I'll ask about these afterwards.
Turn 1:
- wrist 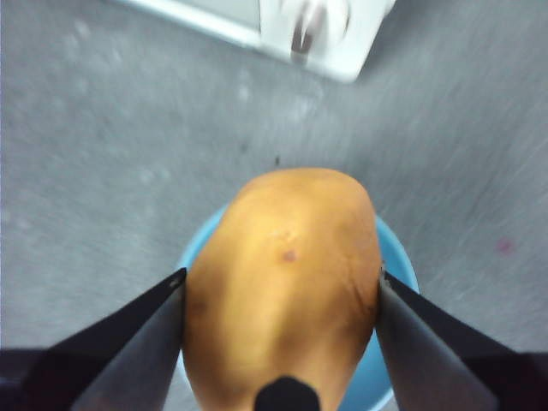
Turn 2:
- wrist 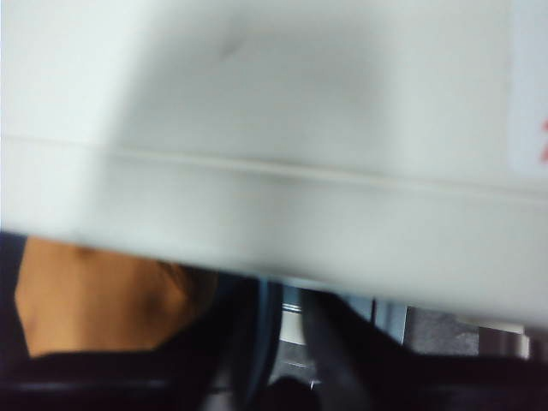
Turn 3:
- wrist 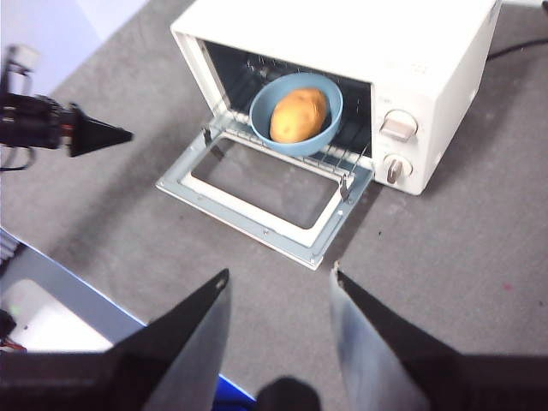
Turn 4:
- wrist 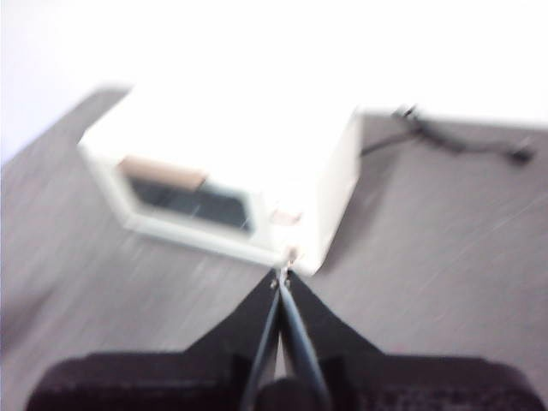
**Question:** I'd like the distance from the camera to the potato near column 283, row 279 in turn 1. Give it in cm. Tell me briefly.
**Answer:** Roughly 9.7 cm.

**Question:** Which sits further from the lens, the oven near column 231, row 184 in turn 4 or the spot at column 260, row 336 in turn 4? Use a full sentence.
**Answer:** The oven near column 231, row 184 in turn 4 is the farther one.

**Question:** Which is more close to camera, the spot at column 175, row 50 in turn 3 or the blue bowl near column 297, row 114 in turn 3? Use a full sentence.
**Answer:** The blue bowl near column 297, row 114 in turn 3 is the nearer one.

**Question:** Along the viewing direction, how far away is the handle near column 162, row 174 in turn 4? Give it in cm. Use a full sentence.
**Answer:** The camera is 49.4 cm from the handle near column 162, row 174 in turn 4.

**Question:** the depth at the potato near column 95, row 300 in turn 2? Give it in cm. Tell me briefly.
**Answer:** Approximately 11.2 cm.

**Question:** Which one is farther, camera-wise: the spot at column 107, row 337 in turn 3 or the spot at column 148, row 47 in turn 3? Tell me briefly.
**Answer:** The spot at column 148, row 47 in turn 3, I'd say.

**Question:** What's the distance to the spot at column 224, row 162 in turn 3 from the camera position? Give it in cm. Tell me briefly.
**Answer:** That's 64.7 cm.

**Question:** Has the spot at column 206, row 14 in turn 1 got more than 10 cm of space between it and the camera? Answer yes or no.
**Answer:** Yes.

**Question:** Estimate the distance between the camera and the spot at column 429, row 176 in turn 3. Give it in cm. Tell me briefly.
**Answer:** 50.8 cm.

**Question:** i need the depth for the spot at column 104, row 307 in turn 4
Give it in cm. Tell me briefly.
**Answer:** Its depth is about 59.0 cm.

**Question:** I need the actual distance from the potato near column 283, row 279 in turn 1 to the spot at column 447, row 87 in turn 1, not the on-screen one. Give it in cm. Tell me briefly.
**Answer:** Straight line: 23.5 cm.

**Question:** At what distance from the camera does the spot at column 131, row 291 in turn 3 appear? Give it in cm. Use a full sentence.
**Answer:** The camera is 55.0 cm from the spot at column 131, row 291 in turn 3.

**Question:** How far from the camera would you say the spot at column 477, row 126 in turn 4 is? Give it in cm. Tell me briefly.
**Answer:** Around 78.7 cm.

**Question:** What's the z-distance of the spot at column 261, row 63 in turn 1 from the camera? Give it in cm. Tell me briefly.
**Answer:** Roughly 27.5 cm.

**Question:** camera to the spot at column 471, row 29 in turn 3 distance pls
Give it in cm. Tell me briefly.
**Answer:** The depth is 39.7 cm.

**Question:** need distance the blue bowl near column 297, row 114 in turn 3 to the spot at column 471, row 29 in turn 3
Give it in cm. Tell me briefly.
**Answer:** Just about 20.3 cm.

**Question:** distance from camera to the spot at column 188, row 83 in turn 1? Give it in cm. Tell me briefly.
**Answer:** Close to 27.0 cm.

